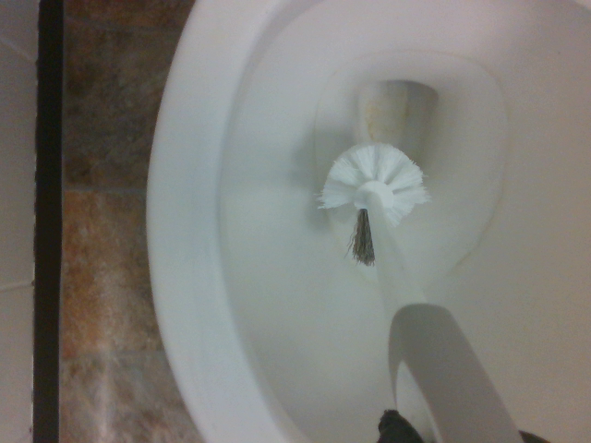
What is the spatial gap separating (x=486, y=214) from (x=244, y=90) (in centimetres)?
25.1

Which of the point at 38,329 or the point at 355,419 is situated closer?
the point at 355,419

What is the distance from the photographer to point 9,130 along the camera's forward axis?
53.9 centimetres

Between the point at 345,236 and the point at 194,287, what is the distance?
20.2 centimetres

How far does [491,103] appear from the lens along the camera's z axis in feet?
1.568

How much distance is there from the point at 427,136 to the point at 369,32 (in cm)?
15.4

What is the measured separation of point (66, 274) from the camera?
0.661m

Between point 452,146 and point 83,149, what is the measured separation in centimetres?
42.2

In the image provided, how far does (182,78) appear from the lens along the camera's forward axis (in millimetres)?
294

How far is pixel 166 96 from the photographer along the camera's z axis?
0.964 feet

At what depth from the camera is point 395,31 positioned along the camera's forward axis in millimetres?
433

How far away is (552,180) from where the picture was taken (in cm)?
42.7

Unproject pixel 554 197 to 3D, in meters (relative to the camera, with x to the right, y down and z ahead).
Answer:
(0.194, -0.014, 0.425)

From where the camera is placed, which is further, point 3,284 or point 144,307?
point 144,307

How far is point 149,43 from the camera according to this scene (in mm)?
672

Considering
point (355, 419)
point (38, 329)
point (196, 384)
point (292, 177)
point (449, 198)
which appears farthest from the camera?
point (38, 329)

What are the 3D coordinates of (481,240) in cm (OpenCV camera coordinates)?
(15.2, 2.0, 46.1)
